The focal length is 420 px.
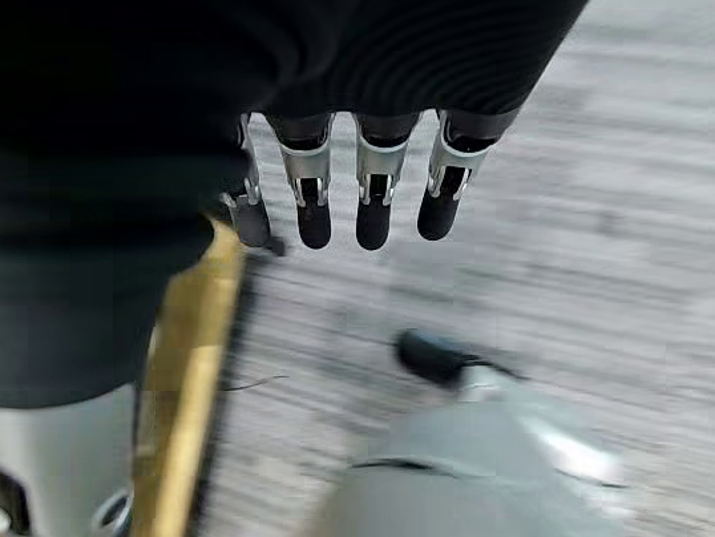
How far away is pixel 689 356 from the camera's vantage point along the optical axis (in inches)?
21.71

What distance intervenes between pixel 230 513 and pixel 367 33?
761 mm

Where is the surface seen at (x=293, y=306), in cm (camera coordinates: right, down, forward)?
(-10.2, 6.0, 65.4)

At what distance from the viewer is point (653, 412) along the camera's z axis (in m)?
0.552

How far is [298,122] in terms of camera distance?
0.124 m

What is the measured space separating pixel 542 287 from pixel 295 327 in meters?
0.365

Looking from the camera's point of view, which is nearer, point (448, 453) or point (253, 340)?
point (448, 453)

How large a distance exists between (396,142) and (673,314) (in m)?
0.590

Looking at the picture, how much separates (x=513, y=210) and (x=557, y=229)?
0.063 metres

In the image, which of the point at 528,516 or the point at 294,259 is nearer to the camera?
the point at 528,516

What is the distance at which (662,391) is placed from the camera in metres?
0.553

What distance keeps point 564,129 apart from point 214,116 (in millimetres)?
645

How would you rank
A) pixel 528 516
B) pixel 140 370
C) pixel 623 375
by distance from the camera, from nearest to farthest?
pixel 140 370 → pixel 528 516 → pixel 623 375

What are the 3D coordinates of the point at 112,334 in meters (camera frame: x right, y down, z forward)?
(-0.035, 0.010, 0.059)

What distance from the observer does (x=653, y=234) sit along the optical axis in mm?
572

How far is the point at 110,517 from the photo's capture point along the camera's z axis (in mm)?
80

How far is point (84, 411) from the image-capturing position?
0.064 meters

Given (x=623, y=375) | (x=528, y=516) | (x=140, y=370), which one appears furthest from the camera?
(x=623, y=375)

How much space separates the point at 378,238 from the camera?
18.7 cm

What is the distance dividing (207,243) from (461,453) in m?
0.172

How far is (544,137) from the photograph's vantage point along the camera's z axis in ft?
1.981

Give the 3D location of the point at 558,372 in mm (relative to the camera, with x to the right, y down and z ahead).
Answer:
(277, 144, 576)

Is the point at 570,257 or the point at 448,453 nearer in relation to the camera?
the point at 448,453
